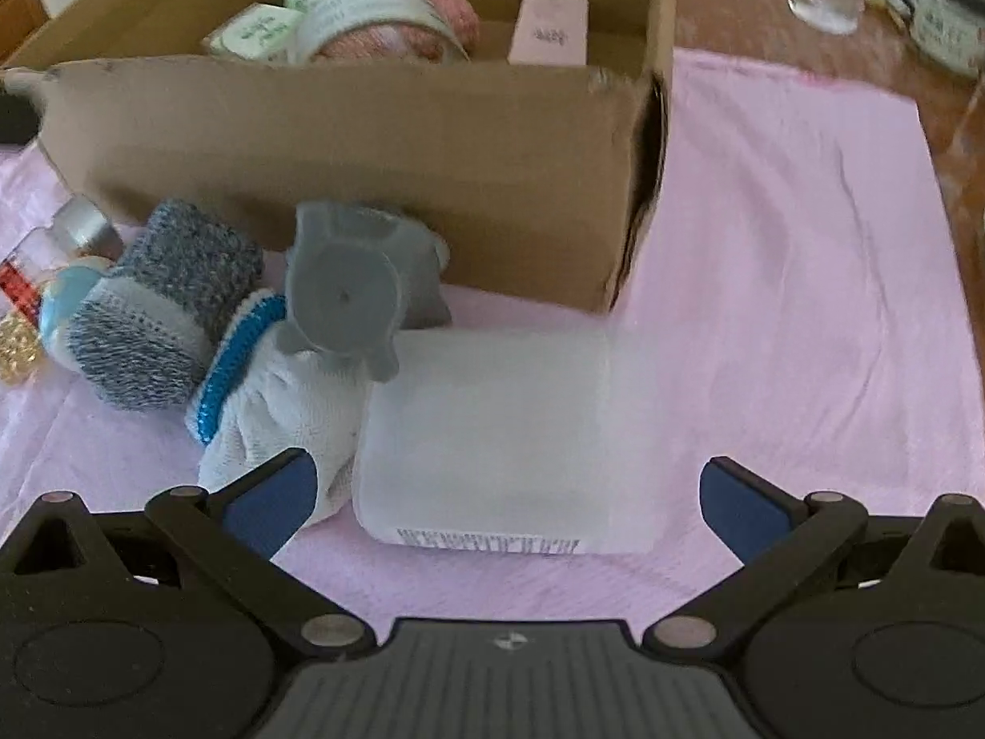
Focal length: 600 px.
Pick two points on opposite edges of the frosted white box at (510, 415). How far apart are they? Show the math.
True size ~ 6.4 cm
Opposite edges: (510, 326), (510, 553)
Size in pixels = 553 - 326 = 227 px
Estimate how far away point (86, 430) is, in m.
0.195
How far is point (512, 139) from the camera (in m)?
0.157
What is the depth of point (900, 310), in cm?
21.7
